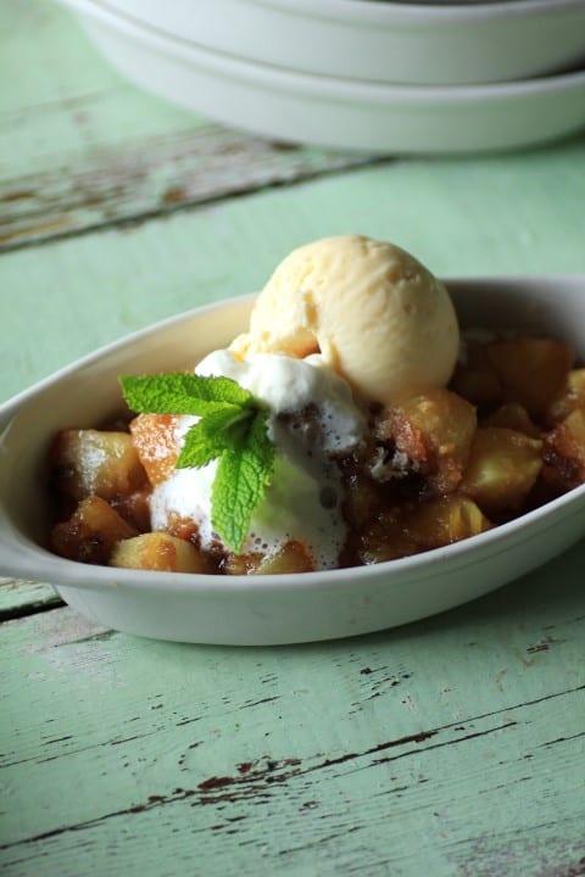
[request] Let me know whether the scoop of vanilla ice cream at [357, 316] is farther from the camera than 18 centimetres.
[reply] yep
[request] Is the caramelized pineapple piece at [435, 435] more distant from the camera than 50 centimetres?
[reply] nope
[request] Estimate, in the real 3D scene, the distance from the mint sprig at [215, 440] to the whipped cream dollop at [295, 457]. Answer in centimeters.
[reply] 2.2 centimetres
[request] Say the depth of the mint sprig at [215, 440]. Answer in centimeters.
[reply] 40.8 centimetres
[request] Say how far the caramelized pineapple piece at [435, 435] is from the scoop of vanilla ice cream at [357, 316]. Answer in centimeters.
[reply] 3.8 centimetres
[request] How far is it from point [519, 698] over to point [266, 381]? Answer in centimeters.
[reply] 9.8 centimetres
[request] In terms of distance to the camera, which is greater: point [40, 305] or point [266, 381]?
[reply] point [40, 305]
